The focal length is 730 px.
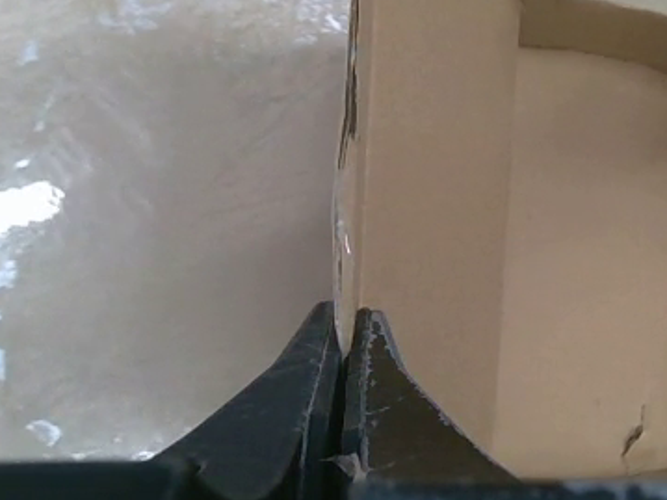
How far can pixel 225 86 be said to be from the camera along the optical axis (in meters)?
0.369

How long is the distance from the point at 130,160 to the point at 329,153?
100 mm

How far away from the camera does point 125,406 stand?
1.180 feet

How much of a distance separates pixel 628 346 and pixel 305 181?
20.9cm

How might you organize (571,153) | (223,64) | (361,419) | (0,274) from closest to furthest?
(361,419) < (0,274) < (223,64) < (571,153)

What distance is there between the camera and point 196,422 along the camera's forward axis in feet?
1.209

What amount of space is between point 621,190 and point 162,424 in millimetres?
280

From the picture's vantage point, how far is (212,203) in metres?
0.368

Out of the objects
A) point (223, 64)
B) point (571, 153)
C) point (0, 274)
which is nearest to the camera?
point (0, 274)

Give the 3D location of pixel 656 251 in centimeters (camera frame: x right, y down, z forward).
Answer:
(19.1, 0.1, 41.4)

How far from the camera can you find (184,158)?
36.4 cm

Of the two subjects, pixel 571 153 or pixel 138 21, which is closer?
pixel 138 21

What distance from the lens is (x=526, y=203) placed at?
0.393 metres

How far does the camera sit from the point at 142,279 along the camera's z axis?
36.0 centimetres

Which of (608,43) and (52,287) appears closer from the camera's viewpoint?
(52,287)

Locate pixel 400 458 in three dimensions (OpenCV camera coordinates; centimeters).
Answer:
(0.7, 2.2, 7.6)

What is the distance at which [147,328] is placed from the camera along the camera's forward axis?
362mm

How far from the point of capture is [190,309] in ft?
1.203

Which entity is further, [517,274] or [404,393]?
[517,274]

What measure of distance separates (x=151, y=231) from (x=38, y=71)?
0.301 feet

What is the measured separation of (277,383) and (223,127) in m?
0.283

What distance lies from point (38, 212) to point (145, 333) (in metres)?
0.076

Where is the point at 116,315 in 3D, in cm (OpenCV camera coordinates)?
(-10.3, 3.0, 35.8)
